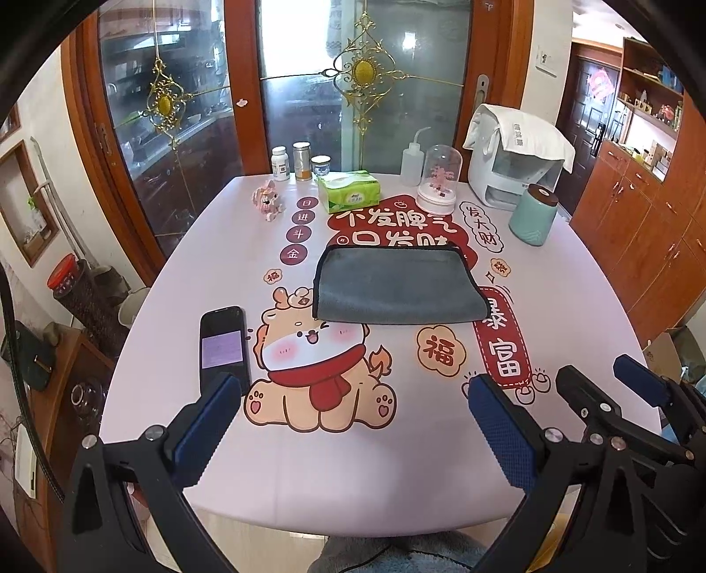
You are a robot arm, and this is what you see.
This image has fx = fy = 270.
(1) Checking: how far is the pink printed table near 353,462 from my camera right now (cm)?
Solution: 29.6 cm
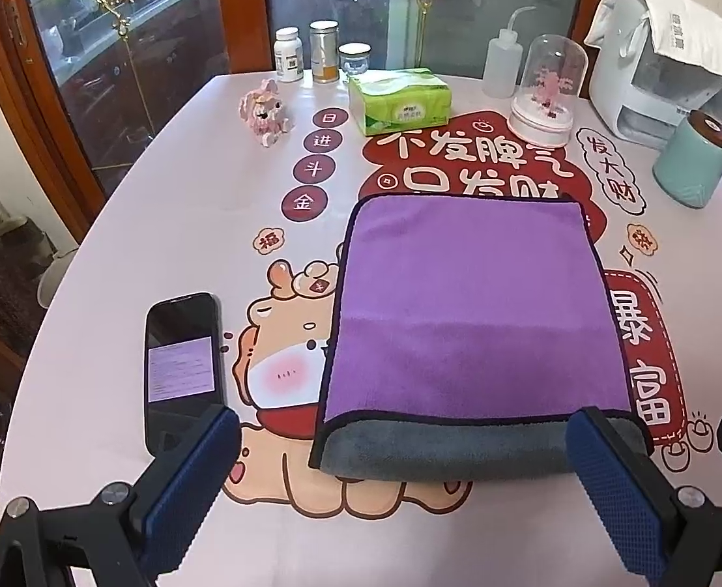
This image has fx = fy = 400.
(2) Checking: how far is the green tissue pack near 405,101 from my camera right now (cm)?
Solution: 51.9 cm
